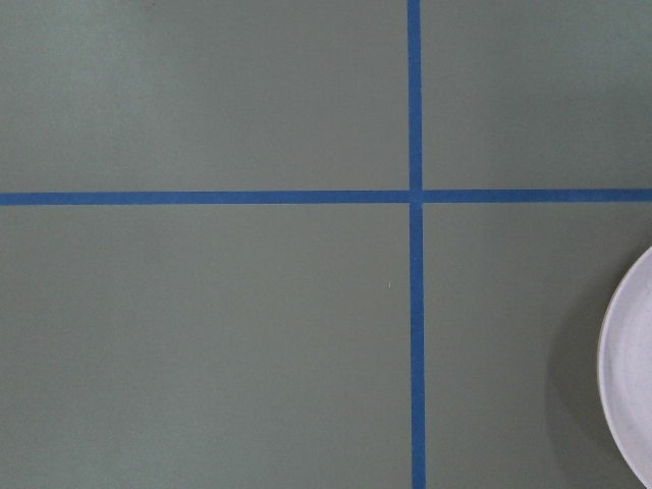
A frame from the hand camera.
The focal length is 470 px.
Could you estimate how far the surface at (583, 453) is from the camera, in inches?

About 13.6 in.

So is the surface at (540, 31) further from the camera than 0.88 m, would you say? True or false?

False.

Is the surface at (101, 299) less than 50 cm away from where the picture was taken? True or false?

True.

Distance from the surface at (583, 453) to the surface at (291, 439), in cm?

About 21.4 cm.

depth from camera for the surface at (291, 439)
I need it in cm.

About 35.6 cm.

